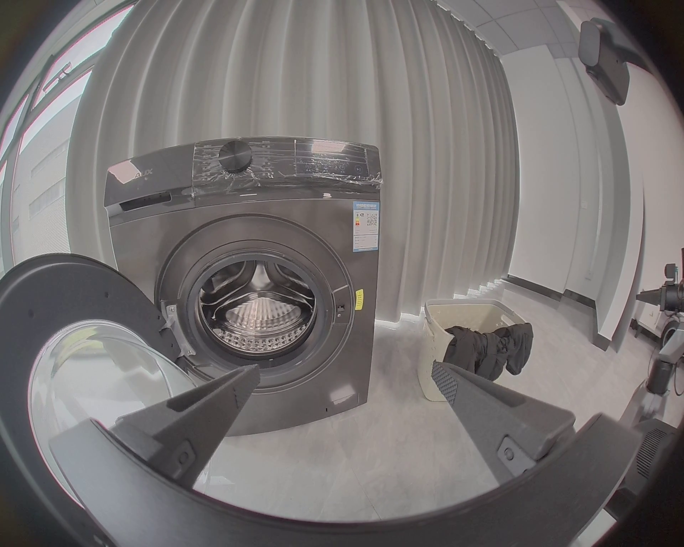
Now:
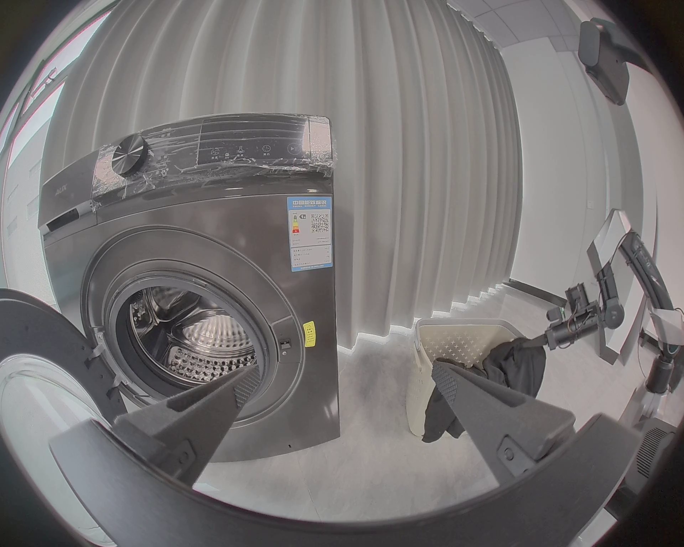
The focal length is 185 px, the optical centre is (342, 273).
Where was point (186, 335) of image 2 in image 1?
[228, 318]
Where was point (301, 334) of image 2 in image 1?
[353, 300]
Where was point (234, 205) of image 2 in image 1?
[320, 204]
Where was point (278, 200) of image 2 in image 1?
[347, 203]
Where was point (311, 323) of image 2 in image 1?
[361, 290]
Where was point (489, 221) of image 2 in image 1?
[487, 220]
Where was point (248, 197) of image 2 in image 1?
[329, 200]
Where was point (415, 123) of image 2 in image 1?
[423, 135]
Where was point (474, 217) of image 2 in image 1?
[473, 217]
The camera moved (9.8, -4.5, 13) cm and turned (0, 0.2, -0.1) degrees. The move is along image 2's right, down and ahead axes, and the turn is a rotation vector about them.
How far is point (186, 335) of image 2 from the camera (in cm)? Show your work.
Same point in image 1: (228, 318)
Lens distortion: too large to triangulate
Depth by eye: about 47.4 cm
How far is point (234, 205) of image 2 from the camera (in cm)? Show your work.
Same point in image 1: (320, 204)
Lens distortion: too large to triangulate
Depth by eye: about 21.5 cm
